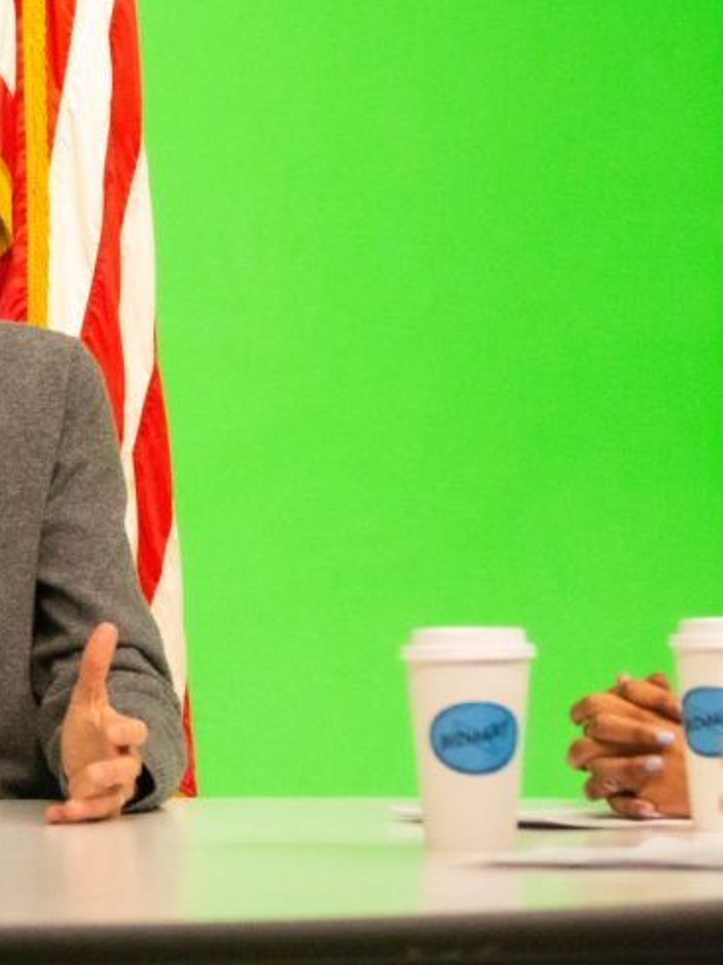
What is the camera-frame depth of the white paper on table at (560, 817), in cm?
507.3
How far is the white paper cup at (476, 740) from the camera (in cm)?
483.4
